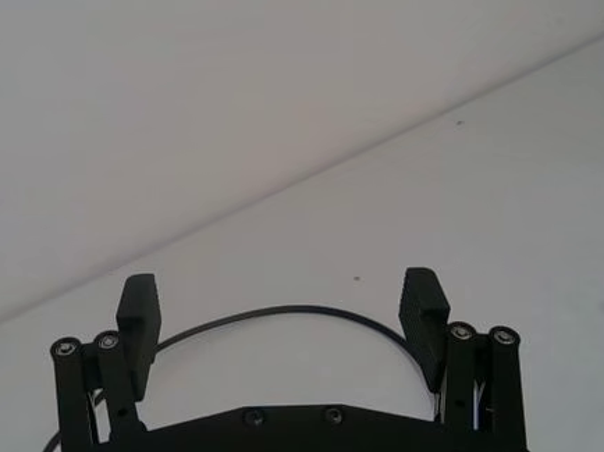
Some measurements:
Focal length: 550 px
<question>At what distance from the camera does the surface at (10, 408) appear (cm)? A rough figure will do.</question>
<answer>36</answer>
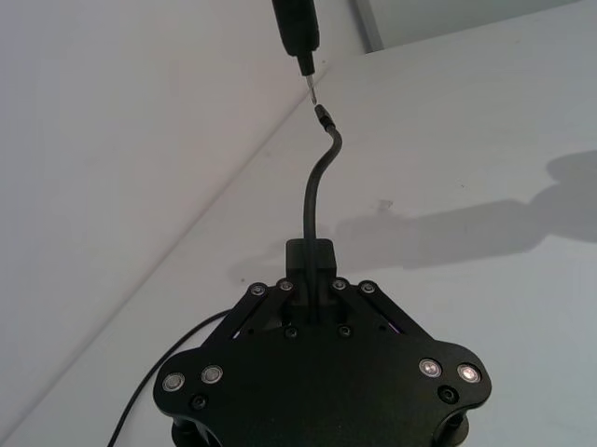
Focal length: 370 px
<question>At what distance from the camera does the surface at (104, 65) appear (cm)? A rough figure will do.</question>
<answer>46</answer>
